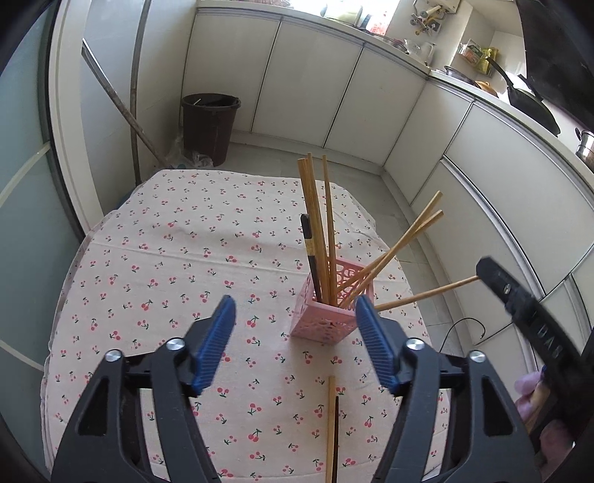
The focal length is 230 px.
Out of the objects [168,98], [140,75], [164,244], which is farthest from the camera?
[168,98]

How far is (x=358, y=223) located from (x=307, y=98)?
2.702ft

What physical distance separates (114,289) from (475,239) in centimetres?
100.6

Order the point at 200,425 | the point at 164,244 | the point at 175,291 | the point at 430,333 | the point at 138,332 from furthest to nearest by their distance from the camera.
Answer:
the point at 430,333
the point at 164,244
the point at 175,291
the point at 138,332
the point at 200,425

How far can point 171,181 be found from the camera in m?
0.432

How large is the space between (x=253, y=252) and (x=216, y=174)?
232 millimetres

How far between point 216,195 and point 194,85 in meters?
0.846

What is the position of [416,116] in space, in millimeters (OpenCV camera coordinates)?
(648, -683, 979)

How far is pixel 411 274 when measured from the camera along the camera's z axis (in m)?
0.850

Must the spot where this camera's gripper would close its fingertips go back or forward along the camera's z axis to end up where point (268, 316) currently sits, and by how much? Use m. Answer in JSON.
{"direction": "forward", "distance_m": 0.177}

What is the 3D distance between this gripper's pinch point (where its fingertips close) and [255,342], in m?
0.183

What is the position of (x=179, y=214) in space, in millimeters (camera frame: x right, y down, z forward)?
(-213, -52, 375)

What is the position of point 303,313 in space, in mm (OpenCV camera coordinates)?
(7, 78, 247)

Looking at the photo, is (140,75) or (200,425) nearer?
(200,425)

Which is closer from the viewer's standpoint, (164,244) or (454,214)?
(164,244)

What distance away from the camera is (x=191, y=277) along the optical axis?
0.309 m

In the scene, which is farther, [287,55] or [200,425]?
[287,55]

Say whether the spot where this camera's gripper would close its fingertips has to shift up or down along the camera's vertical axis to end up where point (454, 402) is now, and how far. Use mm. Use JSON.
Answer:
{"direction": "down", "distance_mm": 25}

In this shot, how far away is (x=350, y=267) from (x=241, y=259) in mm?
173

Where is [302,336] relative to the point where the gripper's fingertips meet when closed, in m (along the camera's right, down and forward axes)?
(0.008, 0.092, 0.162)

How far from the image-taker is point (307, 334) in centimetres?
28.5

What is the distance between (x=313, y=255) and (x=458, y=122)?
39.62 inches

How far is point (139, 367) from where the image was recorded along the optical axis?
60mm

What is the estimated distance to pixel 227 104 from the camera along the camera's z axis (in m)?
0.884

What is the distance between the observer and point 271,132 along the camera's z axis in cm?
110.3

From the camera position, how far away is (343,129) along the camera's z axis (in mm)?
1112

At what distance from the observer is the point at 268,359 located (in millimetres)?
265
